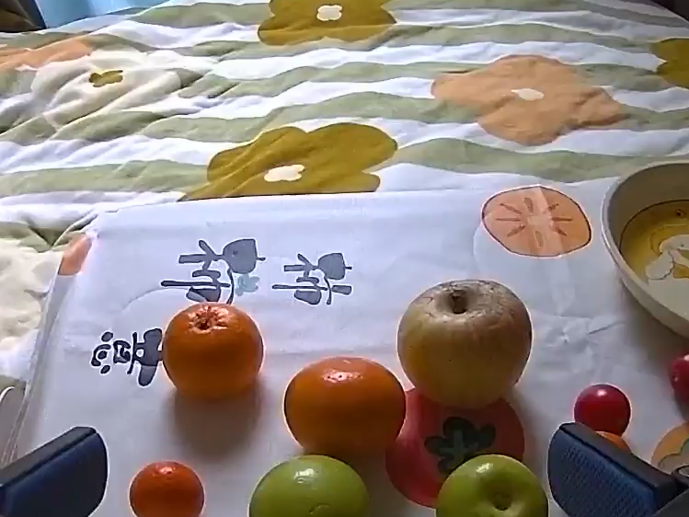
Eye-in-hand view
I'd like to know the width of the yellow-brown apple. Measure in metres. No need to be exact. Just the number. 0.07
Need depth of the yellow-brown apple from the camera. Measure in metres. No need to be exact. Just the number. 0.34
